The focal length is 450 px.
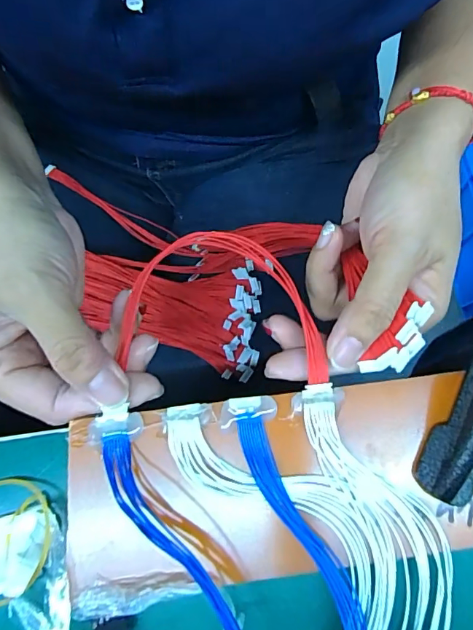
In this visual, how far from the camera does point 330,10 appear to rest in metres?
0.20

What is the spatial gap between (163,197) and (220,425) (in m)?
0.27

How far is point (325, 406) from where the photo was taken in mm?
213

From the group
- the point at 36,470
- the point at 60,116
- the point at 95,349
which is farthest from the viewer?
the point at 60,116

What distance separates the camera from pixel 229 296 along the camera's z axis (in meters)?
0.33

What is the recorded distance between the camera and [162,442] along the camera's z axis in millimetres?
219

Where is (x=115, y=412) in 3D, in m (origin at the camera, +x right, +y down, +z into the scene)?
(-0.054, 0.042, 0.218)

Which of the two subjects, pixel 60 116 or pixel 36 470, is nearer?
pixel 36 470

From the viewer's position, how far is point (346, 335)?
21.2 centimetres

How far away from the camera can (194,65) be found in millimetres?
232

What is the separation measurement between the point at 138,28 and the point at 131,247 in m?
0.20

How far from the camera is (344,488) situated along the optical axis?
0.684 feet

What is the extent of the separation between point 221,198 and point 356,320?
210 millimetres

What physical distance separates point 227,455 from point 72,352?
0.273 ft

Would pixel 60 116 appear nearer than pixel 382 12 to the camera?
No

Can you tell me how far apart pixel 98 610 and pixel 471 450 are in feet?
0.53

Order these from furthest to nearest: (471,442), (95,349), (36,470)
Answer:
(36,470) > (95,349) > (471,442)

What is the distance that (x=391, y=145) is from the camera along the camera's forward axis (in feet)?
0.76

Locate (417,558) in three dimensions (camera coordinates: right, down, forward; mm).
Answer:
(79, 102, 204)

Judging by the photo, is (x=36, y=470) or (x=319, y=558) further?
(x=36, y=470)

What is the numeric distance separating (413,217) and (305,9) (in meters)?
0.12

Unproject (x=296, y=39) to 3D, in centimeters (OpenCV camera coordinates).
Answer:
(3.2, -14.8, 21.6)

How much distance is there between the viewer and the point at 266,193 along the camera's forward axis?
0.36 metres
